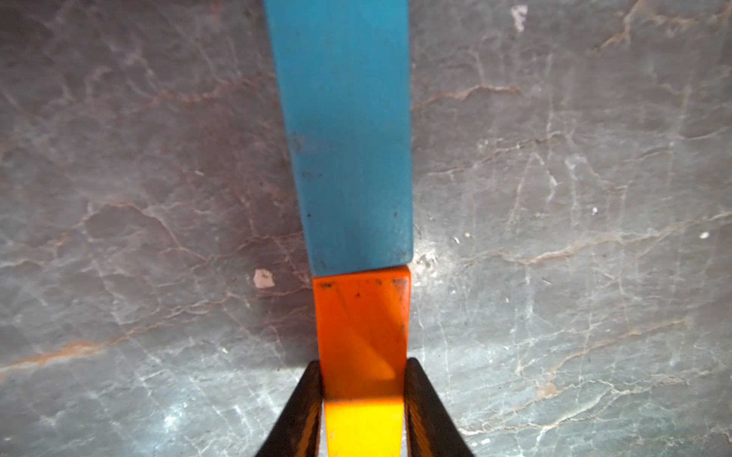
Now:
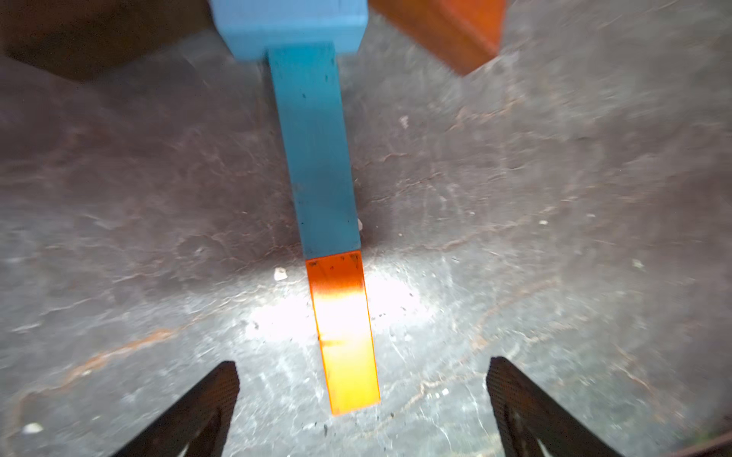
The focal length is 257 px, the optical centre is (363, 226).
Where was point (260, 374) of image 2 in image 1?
[233, 406]
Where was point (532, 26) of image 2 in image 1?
out of view
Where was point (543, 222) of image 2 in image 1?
[704, 235]
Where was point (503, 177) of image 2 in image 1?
[667, 152]
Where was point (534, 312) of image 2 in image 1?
[638, 359]
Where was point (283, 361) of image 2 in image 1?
[267, 394]
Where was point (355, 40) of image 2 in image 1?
out of view
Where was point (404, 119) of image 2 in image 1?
[519, 12]
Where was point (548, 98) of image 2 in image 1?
out of view
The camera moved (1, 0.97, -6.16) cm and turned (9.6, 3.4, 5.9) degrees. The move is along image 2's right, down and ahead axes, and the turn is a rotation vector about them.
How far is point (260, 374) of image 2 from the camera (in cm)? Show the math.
Match in image 1: (233, 406)
Lens distortion: small, but non-square pixels can throw off triangulation
Depth by eye ≈ 15.0 cm
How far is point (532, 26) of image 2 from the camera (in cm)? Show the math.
Match in image 1: out of view, so can't triangulate
Depth by eye ≈ 14.5 cm
